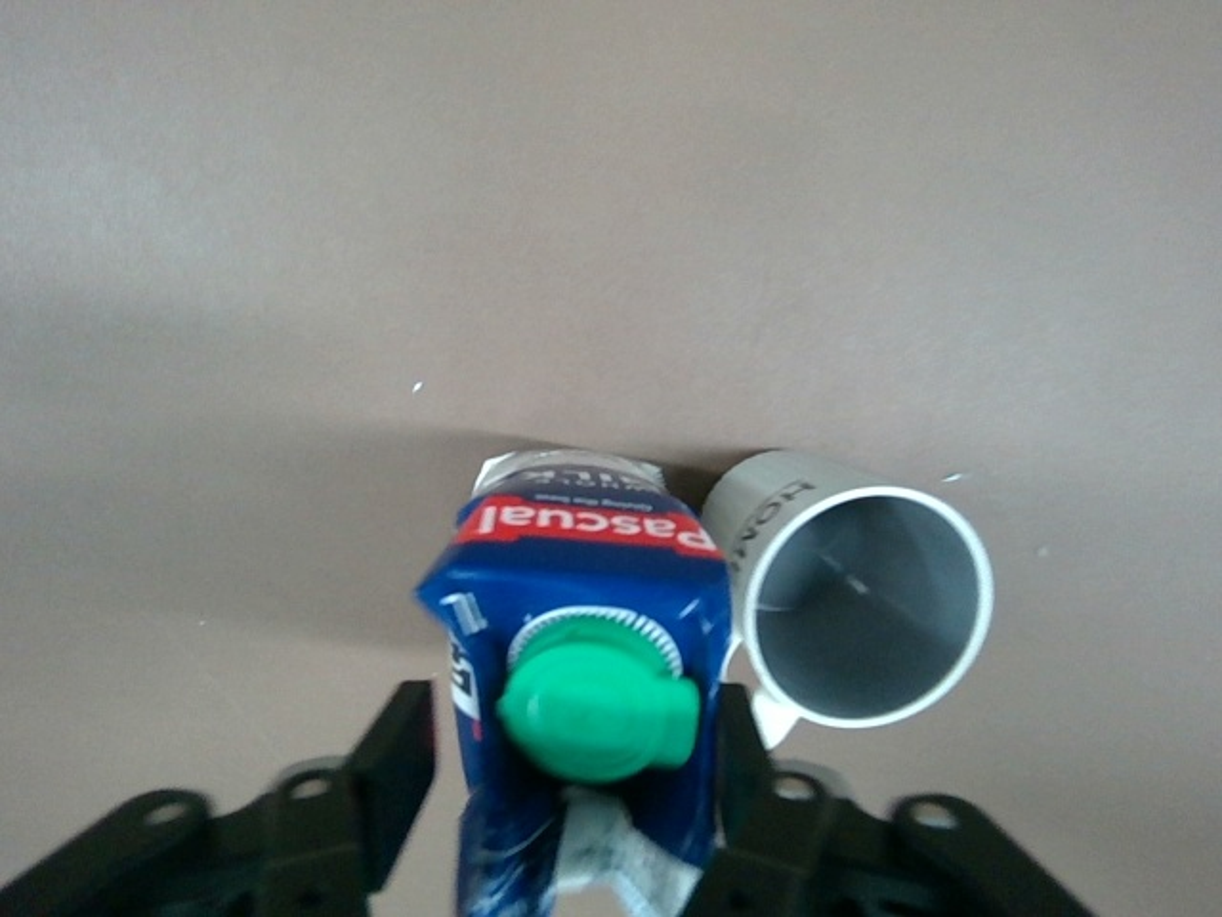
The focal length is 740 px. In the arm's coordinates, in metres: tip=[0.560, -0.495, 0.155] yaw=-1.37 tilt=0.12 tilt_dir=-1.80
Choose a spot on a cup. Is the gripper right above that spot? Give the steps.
Cup: at (871, 602)
Where the gripper would land: (570, 746)
Error right in the image ≈ 0.127 m
Error up in the image ≈ -0.013 m (measured in the arm's xy plane; from this camera angle, the point appears above the landing spot)
Image right, in the arm's axes = (cos(yaw), sin(yaw)) = (cos(-1.37), sin(-1.37)) = (0.199, -0.980)
Image up, in the arm's axes = (-sin(yaw), cos(yaw)) = (0.980, 0.199)
Move = error right × image right + error up × image up = 0.127 × (0.199, -0.980) + (-0.013) × (0.980, 0.199) = (0.013, -0.127) m
Target = tip + move = (0.560, -0.495) + (0.013, -0.127) = (0.573, -0.622) m
Distance to move = √(0.013² + (-0.127)²) = 0.128 m
Lined up (within 0.02 m)? 0.128 ≥ 0.02, so no
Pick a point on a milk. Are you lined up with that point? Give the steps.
Milk: at (573, 574)
Where the gripper would land: (570, 746)
Error right in the image ≈ 0.001 m
Error up in the image ≈ 0.046 m
Image right, in the arm's axes = (cos(yaw), sin(yaw)) = (cos(-1.37), sin(-1.37)) = (0.199, -0.980)
Image up, in the arm's axes = (-sin(yaw), cos(yaw)) = (0.980, 0.199)
Move = error right × image right + error up × image up = 0.001 × (0.199, -0.980) + 0.046 × (0.980, 0.199) = (0.045, 0.008) m
Target = tip + move = (0.560, -0.495) + (0.045, 0.008) = (0.605, -0.487) m
Distance to move = √(0.045² + 0.008²) = 0.046 m
Lined up (within 0.02 m)? 0.046 ≥ 0.02, so no
